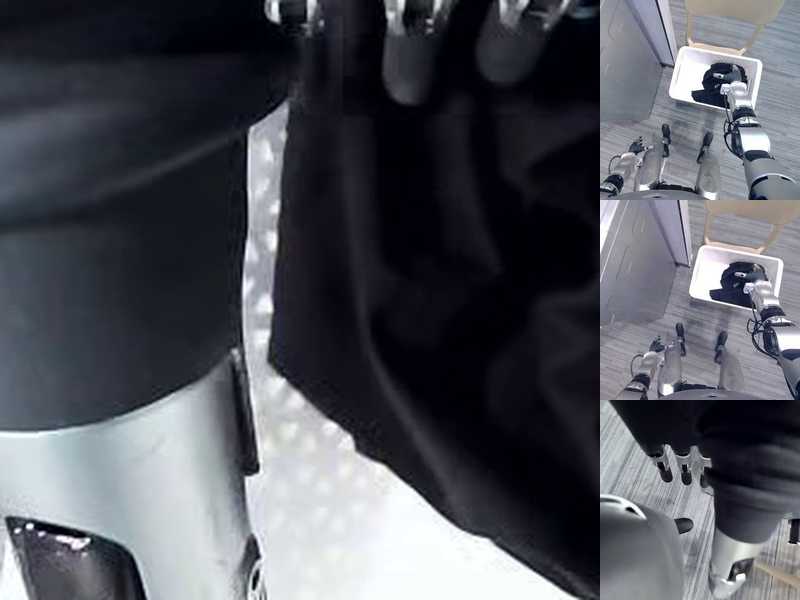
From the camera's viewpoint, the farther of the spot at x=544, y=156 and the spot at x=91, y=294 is the spot at x=544, y=156.
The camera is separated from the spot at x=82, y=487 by 7 cm.
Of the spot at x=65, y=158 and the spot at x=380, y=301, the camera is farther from the spot at x=380, y=301.
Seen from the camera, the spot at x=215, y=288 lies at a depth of 7 cm.
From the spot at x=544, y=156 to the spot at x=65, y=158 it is 14 cm.
